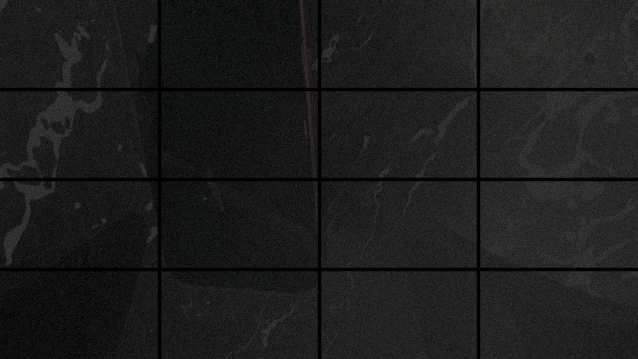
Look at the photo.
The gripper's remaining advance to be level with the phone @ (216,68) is 2.0 inches.
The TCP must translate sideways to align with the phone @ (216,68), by 0.8 inches left.
